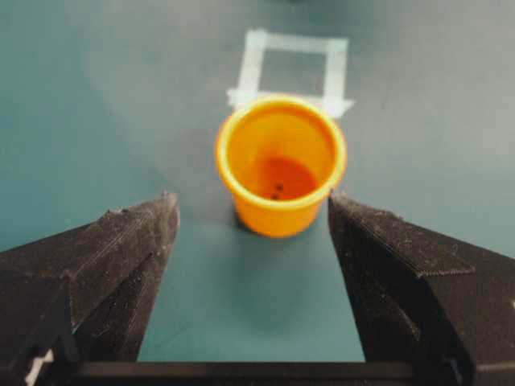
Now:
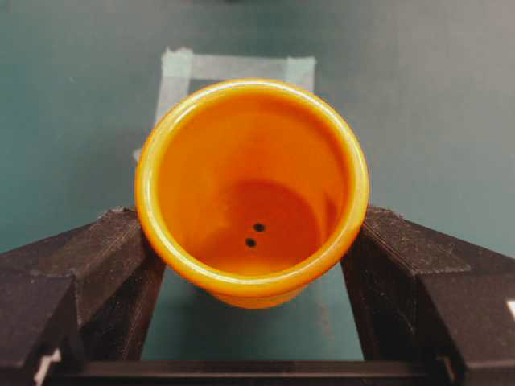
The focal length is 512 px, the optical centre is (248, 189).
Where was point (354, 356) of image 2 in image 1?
hidden
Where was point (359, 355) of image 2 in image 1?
hidden
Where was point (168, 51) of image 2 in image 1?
[250, 31]
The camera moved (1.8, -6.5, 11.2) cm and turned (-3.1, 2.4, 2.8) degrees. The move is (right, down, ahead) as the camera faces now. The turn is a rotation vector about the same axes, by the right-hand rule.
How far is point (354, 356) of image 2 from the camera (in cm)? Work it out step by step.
In image 1: hidden, so can't triangulate
Depth ≈ 17.9 cm
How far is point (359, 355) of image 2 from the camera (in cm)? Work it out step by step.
In image 1: hidden, so can't triangulate
Depth ≈ 17.9 cm
